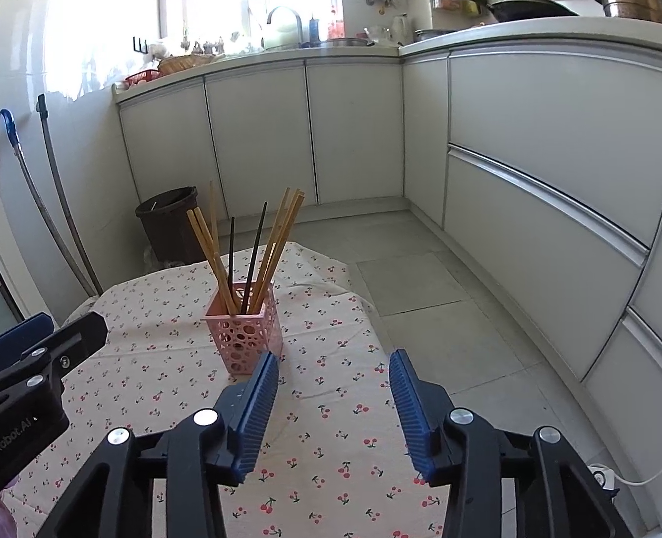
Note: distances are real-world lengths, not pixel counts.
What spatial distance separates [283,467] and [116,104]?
1.40m

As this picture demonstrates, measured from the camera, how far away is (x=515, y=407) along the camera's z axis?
1.752 feet

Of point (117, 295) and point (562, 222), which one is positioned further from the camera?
point (117, 295)

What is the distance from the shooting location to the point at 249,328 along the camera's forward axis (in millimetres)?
329

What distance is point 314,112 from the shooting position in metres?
1.12

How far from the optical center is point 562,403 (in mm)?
507

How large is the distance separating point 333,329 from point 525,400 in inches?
19.50

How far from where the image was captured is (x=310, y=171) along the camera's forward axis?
1.26 m

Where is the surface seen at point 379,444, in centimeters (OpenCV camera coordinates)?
(5.1, 18.2, 27.9)

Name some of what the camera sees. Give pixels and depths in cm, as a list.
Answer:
- tiled floor (439, 304): 86.0 cm

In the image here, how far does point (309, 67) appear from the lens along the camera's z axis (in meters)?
1.02

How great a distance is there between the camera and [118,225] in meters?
0.97

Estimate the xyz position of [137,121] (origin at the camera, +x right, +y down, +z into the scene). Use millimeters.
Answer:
(-807, -626, 981)

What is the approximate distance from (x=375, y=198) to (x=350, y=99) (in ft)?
1.55

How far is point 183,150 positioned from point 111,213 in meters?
0.39

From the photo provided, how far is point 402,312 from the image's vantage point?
845 millimetres

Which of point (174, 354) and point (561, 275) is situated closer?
point (174, 354)

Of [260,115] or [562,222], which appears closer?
[562,222]
